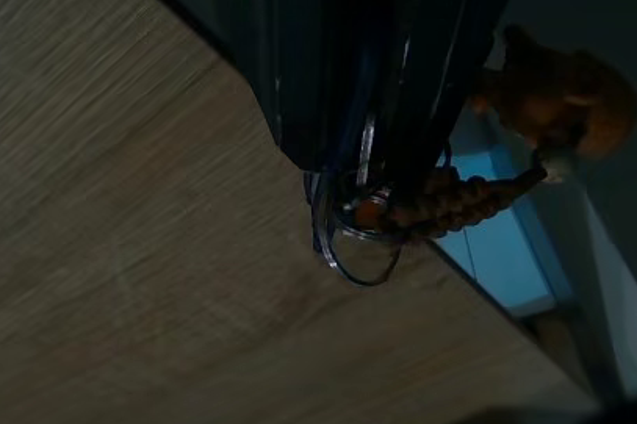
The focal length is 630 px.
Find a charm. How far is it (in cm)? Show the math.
Position in the image: (561, 102)
Edges: (503, 66), (626, 137)
Apparent span = √((626 - 503)² + (137 - 66)²) = 142 px
True span ≈ 2.2 cm
Depth = focal length × true span / apparent span = 630 × 2.2 / 142 = 9.8 cm
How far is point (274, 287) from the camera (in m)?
0.25
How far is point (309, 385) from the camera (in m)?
0.32
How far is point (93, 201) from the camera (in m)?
0.20
